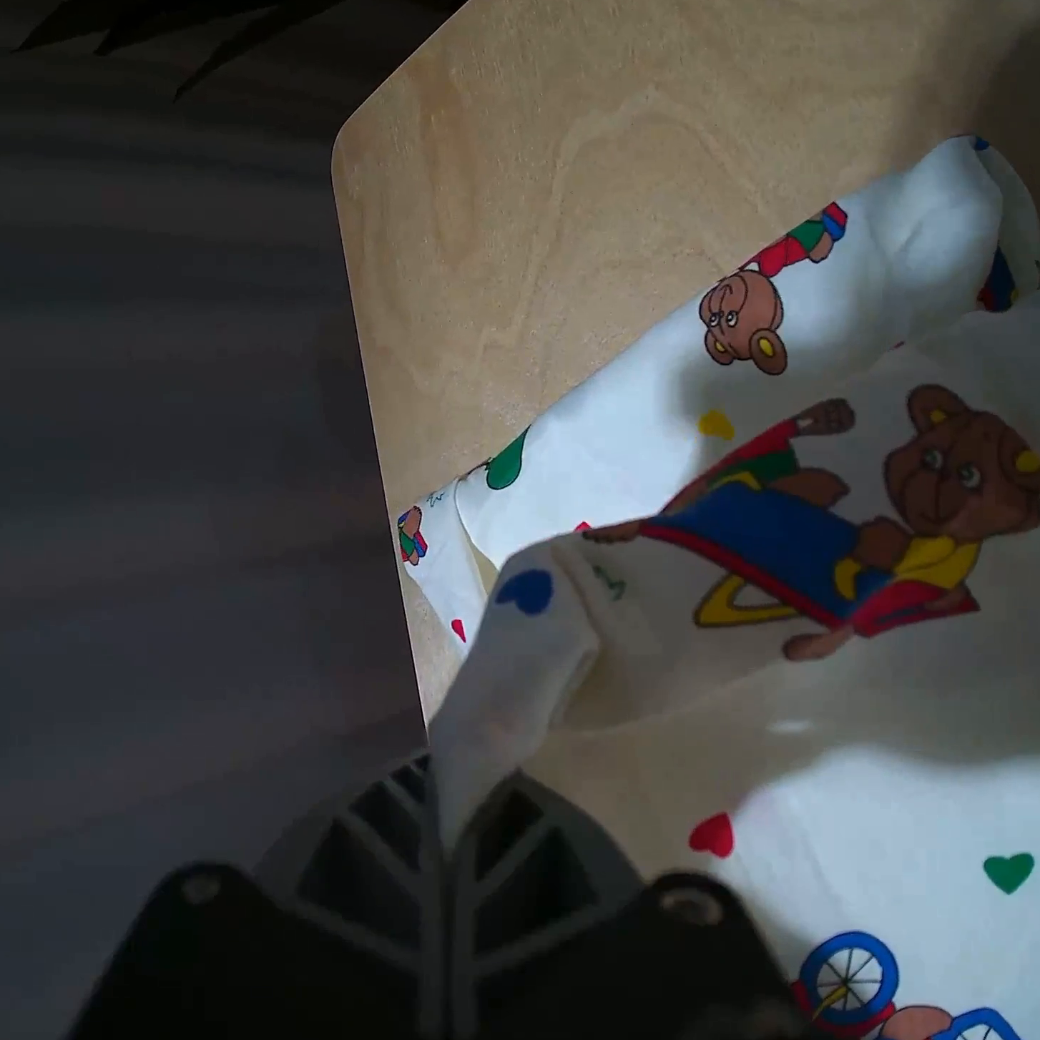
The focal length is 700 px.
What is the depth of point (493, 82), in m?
0.228
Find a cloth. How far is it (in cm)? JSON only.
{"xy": [943, 239], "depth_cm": 11.5}
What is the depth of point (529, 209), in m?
0.226
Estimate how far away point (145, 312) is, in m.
0.741
